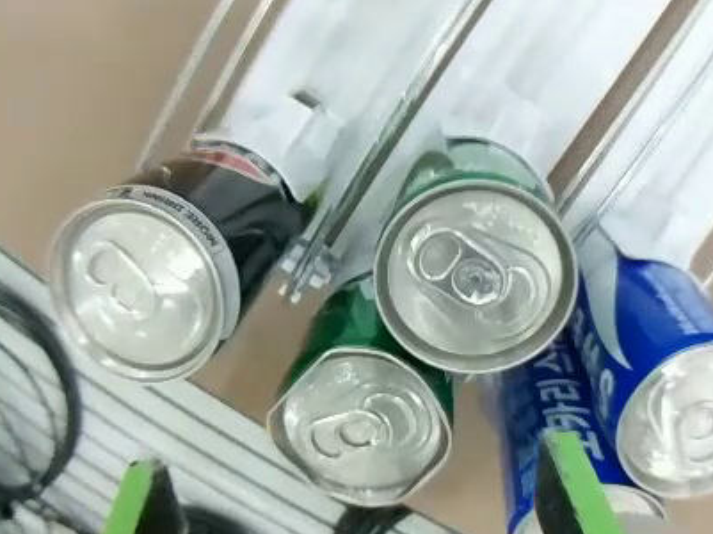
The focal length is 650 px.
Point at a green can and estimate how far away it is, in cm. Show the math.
Pixel: (473, 260)
Edge pixels: (390, 220), (573, 306)
Size in pixels = sqrt((573 - 390)^2 + (306 - 220)^2) = 202 px
Actual size ≈ 5.1 cm
Distance = focal length * actual size / size in pixels = 650 * 5.1 / 202 = 16.4 cm
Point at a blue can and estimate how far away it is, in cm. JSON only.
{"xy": [683, 392], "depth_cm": 16.5}
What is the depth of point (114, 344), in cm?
16.5
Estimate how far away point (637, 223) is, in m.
0.258
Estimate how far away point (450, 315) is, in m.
0.160
